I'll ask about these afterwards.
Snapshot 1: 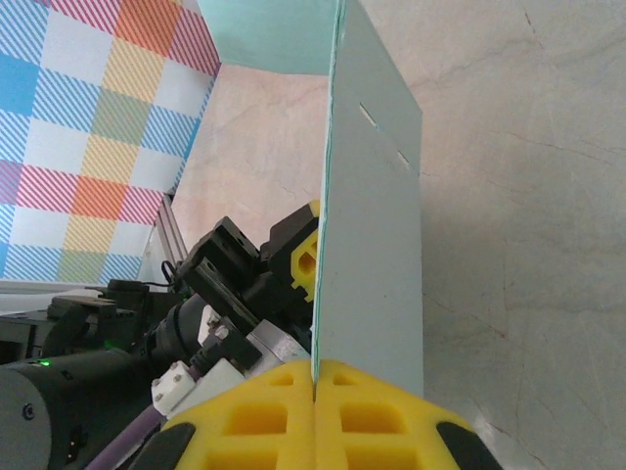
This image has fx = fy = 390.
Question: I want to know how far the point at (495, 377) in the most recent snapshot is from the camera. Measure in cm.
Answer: 23.0 centimeters

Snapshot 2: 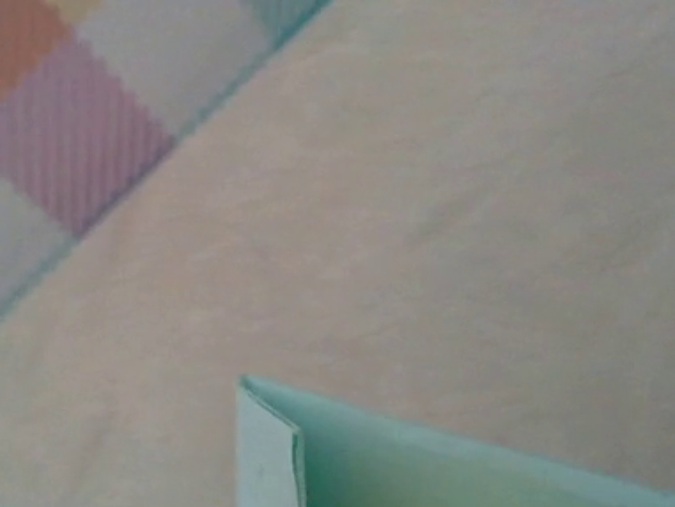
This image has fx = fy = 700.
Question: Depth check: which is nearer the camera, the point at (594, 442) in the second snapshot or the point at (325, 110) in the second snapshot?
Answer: the point at (594, 442) in the second snapshot

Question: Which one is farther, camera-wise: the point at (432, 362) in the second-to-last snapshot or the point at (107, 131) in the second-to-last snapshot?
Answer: the point at (107, 131) in the second-to-last snapshot

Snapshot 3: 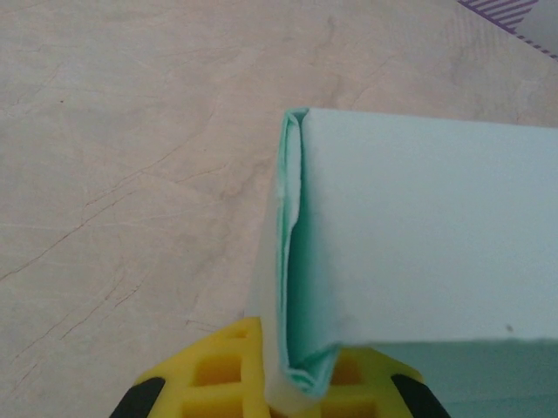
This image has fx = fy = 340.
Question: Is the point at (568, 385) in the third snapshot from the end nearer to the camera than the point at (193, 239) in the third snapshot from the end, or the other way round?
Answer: the point at (568, 385) in the third snapshot from the end

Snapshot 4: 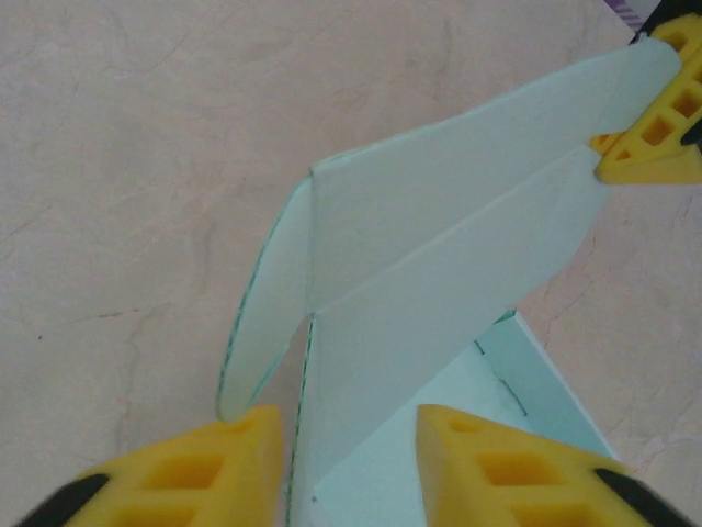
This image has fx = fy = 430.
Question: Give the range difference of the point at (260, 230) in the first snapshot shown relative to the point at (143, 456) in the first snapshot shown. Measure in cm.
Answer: 42.0 centimeters

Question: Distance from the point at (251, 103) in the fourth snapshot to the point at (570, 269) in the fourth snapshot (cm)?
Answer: 25.9 centimeters

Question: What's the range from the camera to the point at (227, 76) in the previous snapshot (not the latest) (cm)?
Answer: 22.4 centimeters

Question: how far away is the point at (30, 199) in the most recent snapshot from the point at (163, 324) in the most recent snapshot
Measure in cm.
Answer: 8.8 centimeters

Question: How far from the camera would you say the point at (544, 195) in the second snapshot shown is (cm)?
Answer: 27.1 centimeters

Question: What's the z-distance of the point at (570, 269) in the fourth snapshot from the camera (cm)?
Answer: 32.5 centimeters

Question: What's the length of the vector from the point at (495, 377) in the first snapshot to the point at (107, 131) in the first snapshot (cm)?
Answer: 73.0 centimeters

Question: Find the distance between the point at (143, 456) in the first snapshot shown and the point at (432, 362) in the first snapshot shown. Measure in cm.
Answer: 24.2 centimeters

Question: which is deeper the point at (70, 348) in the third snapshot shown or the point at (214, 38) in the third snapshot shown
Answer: the point at (214, 38) in the third snapshot shown

